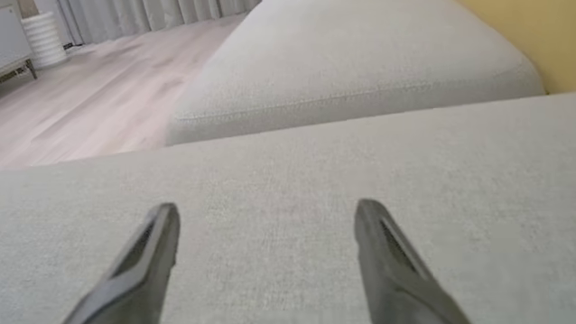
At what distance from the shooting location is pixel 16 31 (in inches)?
110.61

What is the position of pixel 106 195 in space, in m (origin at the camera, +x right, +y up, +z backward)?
(-0.157, -0.029, -0.373)

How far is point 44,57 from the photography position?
10.448 feet

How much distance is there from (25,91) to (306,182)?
293.8cm

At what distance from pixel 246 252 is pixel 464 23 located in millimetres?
673

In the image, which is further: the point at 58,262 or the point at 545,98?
the point at 545,98

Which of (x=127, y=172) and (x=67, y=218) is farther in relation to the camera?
(x=127, y=172)

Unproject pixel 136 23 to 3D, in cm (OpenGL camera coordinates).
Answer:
(-133.1, 121.5, -387.0)

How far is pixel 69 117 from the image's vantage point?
1.982m

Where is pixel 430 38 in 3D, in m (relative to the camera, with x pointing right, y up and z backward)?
(0.220, 0.192, -0.713)

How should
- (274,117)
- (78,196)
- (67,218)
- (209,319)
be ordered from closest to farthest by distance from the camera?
(209,319) < (67,218) < (78,196) < (274,117)

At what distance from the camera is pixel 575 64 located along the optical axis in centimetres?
60.4

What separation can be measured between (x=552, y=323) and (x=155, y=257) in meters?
0.185

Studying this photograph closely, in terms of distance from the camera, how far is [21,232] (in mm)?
343

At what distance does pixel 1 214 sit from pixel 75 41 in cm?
412.3

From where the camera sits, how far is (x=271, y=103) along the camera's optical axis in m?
0.647

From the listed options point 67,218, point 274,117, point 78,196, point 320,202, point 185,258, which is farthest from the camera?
point 274,117

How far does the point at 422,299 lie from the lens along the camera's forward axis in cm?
7.8

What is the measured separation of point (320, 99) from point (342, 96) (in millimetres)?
30

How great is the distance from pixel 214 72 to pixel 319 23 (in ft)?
0.861

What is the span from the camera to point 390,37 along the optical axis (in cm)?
74.0

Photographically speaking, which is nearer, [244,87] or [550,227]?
[550,227]

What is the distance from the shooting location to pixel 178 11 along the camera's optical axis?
3803mm
